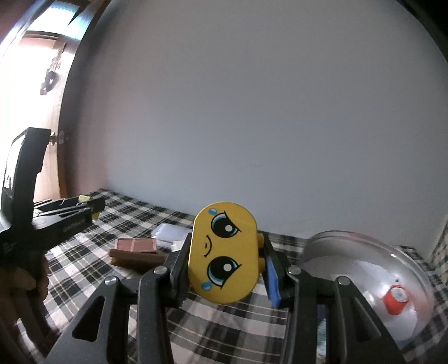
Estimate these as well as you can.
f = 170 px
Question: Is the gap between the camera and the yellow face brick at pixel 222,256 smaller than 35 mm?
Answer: no

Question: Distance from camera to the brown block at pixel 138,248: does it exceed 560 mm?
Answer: no

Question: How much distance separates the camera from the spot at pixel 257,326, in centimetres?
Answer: around 14.9 cm

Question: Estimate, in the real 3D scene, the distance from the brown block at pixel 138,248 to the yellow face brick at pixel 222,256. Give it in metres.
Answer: around 0.207 m

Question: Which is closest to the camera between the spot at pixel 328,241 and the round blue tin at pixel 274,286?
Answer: the round blue tin at pixel 274,286

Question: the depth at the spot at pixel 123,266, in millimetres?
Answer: around 207 mm

